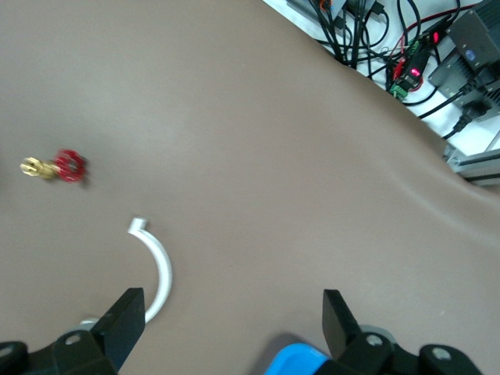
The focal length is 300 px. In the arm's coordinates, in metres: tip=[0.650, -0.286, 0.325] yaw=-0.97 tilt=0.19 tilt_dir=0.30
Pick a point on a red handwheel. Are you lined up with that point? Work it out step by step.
Red handwheel: pixel (70, 164)
Going straight down, the gripper lands at: (235, 247)
Error right in the image ≈ -0.249 m
Error up in the image ≈ 0.133 m
Image right, in the arm's axes = (cos(yaw), sin(yaw)) = (cos(-0.97), sin(-0.97)) = (0.565, -0.825)
Image up, in the arm's axes = (-sin(yaw), cos(yaw)) = (0.825, 0.565)
Move = error right × image right + error up × image up = -0.249 × (0.565, -0.825) + 0.133 × (0.825, 0.565) = (-0.031, 0.281) m
Goal = tip + move = (0.650, -0.286) + (-0.031, 0.281) = (0.619, -0.005) m
Length of the move = √((-0.031)² + 0.281²) = 0.283 m
Lined up (within 0.02 m)? 0.283 ≥ 0.02, so no
